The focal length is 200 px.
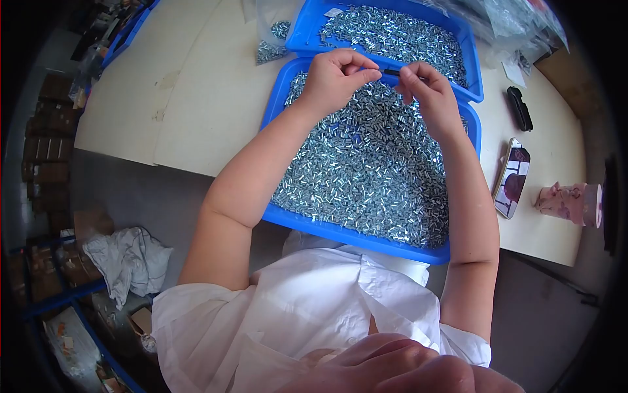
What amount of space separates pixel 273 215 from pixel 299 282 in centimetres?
16.4

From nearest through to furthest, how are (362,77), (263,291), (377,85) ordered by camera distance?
1. (263,291)
2. (362,77)
3. (377,85)

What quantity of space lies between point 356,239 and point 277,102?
0.868 feet

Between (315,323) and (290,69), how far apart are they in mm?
388

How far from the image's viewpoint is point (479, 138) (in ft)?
0.824

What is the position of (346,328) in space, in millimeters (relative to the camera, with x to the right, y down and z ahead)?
(38, 125, 176)

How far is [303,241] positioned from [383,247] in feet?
0.669

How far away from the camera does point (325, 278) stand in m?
0.230

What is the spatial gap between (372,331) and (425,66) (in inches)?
12.55

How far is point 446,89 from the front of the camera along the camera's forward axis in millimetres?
174

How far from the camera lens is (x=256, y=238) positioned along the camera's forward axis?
1.103 metres

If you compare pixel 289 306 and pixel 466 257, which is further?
pixel 466 257

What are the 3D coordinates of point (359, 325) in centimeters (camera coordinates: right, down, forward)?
(5.2, 12.6, 18.0)

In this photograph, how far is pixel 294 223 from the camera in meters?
0.340

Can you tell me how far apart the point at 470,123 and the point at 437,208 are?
17.9 centimetres

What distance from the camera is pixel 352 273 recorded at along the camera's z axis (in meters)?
0.261

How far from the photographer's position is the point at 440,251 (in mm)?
294

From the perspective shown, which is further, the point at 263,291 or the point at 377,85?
the point at 377,85

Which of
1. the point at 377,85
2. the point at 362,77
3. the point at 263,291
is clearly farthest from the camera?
the point at 377,85

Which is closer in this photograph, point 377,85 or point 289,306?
point 289,306

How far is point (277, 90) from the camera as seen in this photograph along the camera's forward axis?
307mm

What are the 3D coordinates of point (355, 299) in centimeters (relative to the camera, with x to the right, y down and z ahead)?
(5.6, 11.4, 22.1)

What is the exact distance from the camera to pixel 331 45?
30.7 centimetres
